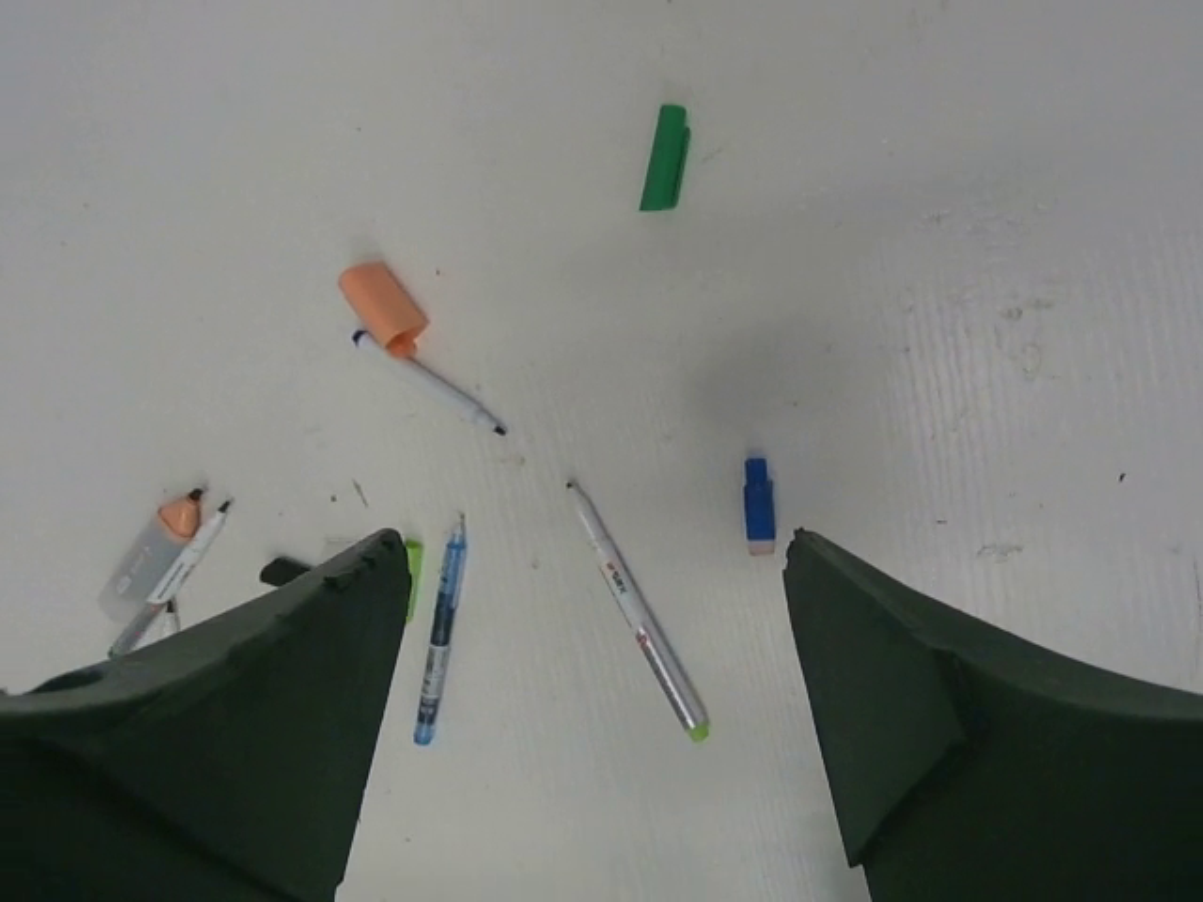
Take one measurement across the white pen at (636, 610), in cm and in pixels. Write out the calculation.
Real size ≈ 13.2 cm
Edge pixels: (569, 484), (704, 738)
Size in pixels = sqrt((704 - 569)^2 + (738 - 484)^2) = 288 px
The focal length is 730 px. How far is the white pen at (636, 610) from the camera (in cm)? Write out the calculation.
Depth = focal length * real size / size in pixels = 730 * 13.2 / 288 = 33.5 cm
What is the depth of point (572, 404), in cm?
32.8
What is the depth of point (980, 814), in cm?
7.4
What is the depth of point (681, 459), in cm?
31.9
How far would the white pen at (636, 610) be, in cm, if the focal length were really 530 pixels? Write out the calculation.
Depth = focal length * real size / size in pixels = 530 * 13.2 / 288 = 24.3 cm
